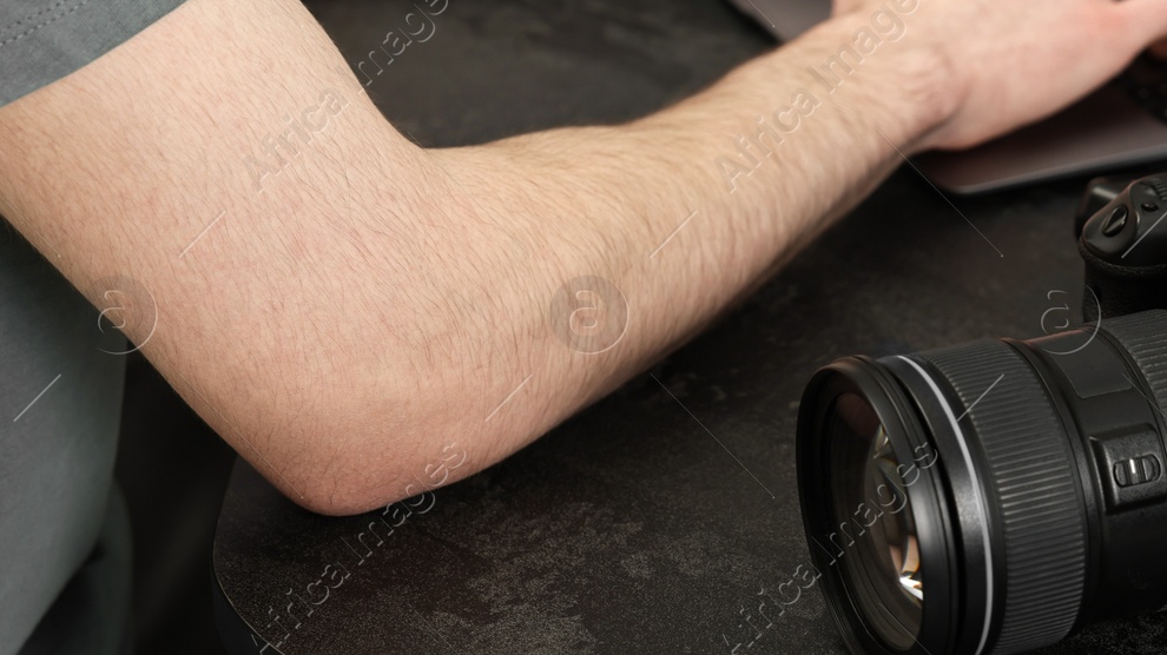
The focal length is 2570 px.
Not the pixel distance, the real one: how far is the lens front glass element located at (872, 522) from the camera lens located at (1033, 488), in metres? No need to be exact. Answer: around 0.05 m
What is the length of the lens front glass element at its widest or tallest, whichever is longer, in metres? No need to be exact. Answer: around 0.06 m
